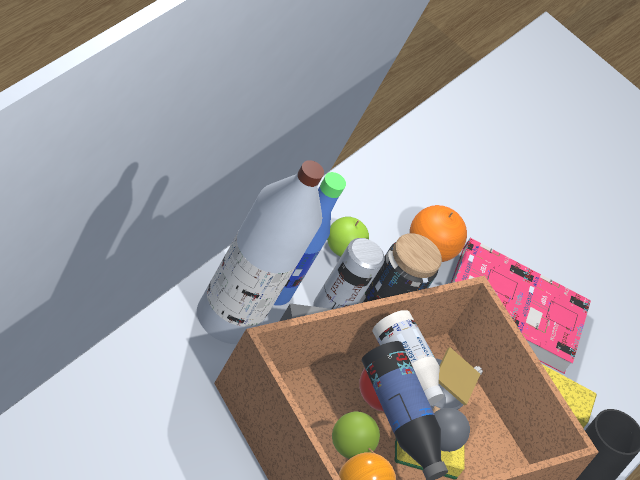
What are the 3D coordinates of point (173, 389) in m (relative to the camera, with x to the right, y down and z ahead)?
(-0.190, 0.194, 2.876)

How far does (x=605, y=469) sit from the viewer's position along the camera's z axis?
2985 mm

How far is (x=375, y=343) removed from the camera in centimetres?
303.3

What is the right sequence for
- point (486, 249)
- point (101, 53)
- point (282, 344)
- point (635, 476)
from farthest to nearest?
point (635, 476), point (486, 249), point (282, 344), point (101, 53)

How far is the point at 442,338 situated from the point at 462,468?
0.793 ft

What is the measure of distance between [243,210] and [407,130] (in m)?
0.552

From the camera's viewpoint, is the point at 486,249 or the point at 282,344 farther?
the point at 486,249

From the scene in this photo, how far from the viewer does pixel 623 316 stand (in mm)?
3293

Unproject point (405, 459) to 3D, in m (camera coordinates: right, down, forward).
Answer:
(0.113, 0.289, 2.930)

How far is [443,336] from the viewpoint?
312.0cm

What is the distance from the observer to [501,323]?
3.027 meters

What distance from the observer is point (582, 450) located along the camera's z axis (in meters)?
2.916

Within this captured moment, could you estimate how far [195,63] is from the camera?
3036 mm

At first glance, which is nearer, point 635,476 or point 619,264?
point 619,264

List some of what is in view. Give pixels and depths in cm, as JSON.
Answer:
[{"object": "bottle", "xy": [406, 406], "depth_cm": 282.4}, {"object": "ball", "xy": [452, 428], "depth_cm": 285.5}]

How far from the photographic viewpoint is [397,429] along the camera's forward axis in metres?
2.828

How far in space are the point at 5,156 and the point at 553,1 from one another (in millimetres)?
2578

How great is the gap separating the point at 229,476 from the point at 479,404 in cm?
42.0
